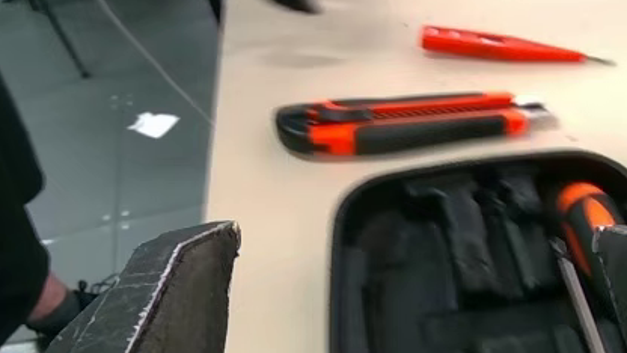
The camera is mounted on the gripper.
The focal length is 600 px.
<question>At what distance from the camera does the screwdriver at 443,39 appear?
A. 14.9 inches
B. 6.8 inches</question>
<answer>A</answer>
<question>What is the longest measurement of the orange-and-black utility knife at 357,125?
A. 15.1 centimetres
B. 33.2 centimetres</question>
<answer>A</answer>
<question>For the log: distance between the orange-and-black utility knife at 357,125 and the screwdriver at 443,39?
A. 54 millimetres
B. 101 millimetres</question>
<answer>B</answer>
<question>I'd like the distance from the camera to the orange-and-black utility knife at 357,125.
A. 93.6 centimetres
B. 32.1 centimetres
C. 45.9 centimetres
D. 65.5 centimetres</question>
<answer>B</answer>
